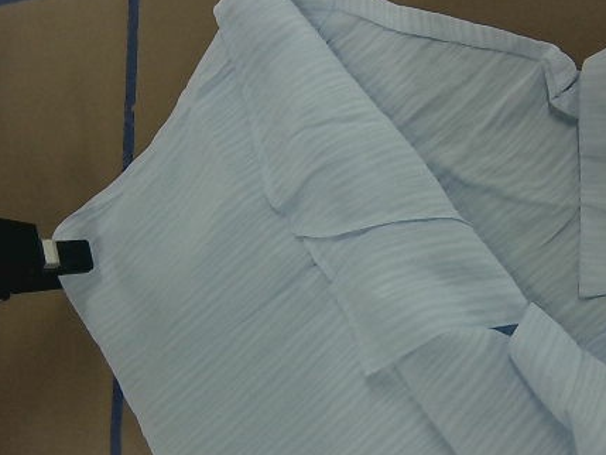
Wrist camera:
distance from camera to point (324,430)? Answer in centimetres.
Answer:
Approximately 38.0 centimetres.
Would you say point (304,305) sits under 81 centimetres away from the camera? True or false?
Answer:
true
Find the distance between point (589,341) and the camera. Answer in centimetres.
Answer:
Somewhere near 31.6 centimetres.
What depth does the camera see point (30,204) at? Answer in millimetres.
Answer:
Somewhere near 504 millimetres.
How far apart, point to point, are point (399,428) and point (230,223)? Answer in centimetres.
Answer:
roughly 15.9 centimetres
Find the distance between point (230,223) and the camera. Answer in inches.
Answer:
It's about 16.4 inches away.
